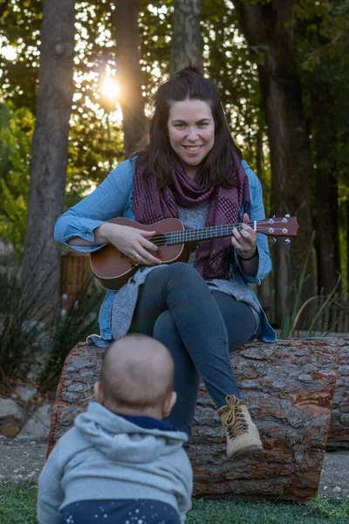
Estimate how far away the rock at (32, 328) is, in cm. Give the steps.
Opposite edges: (21, 326), (44, 330)
True size: about 20.5 cm
Size in pixels = sqrt((44 - 21)^2 + (330 - 326)^2) = 23 px
Focal length: about 800 px
Distance from the camera = focal length * true size / size in pixels = 800 * 20.5 / 23 = 713.0 cm
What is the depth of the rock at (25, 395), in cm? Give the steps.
Opposite edges: (15, 392), (36, 392)
True size: about 18.8 cm
Size in pixels = 36 - 15 = 21 px
Distance from the camera = focal length * true size / size in pixels = 800 * 18.8 / 21 = 716.2 cm
